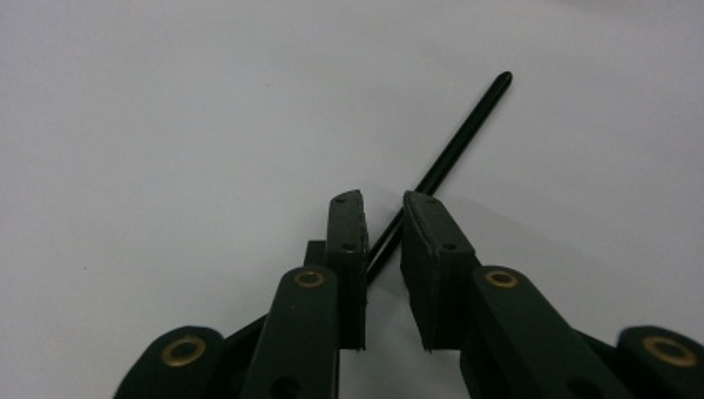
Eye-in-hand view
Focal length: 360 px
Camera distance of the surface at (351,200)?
9.2 centimeters or so.
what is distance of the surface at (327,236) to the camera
Approximately 7.7 centimeters.
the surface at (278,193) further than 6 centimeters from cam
Yes.
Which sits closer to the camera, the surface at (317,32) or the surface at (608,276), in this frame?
The surface at (608,276) is nearer.
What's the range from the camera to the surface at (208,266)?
Roughly 11.1 centimeters from the viewpoint.
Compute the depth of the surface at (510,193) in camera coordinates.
11.5 centimeters or so.
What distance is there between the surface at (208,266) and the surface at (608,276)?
approx 12.0 centimeters
